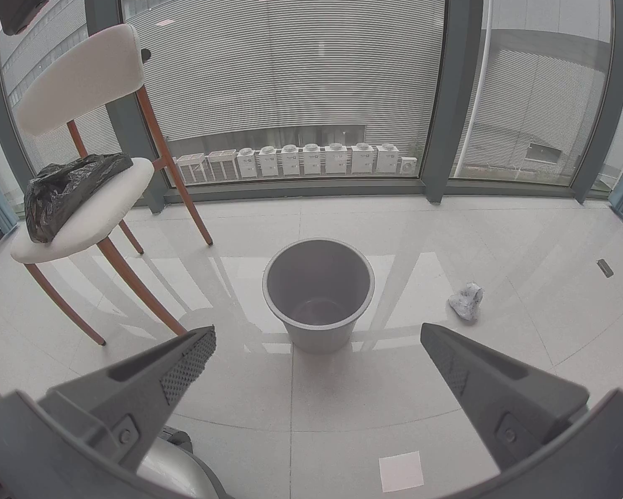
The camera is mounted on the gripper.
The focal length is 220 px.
### Which of the two, the spot at pixel (214,228) or the spot at pixel (307,409), is further from the camera?
The spot at pixel (214,228).

### Say whether the spot at pixel (257,325) is located less than 11in from the camera that shot this.
No.

### Would the spot at pixel (138,126) be more than 57in from the camera in this shot?
No.

### Work out how far the spot at pixel (474,258) is from the camera's viewpoint. Report lengths in inches.
I'd say 27.2in.

### From the camera, how far is the spot at pixel (187,57), in inches?
22.9in, roughly.

### The spot at pixel (334,418) closer than 10in to the lens?
No.

### How far would I have to move to get from the spot at pixel (307,409) to the spot at pixel (334,418) in a straight line, in inches?
~2.6in

